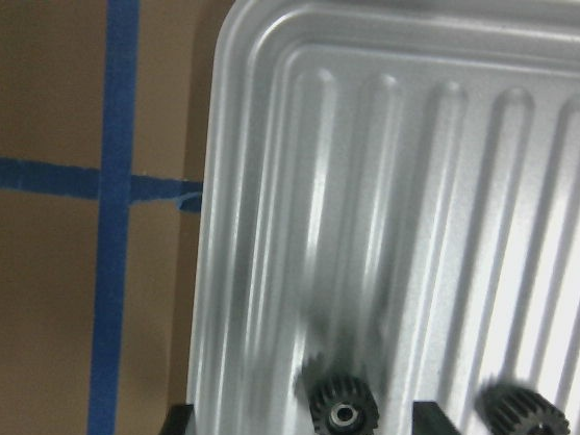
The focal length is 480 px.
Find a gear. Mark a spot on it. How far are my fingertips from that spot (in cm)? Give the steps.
Where the fingertips would meet: pixel (302, 424), depth ≈ 16.0 cm
Gear: pixel (344, 408), depth ≈ 15.9 cm
Forward = object depth - fingertip depth = 15.9 - 16.0 = -0.1 cm
Right of the fingertips ≈ 1.4 cm
Down from the fingertips ≈ -0.5 cm
Distance = √(forward² + right² + down²) = √((-0.1)² + 1.4² + (-0.5)²) = 1.5 cm
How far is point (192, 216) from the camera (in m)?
0.157
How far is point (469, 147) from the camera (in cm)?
14.9
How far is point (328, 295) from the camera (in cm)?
15.9
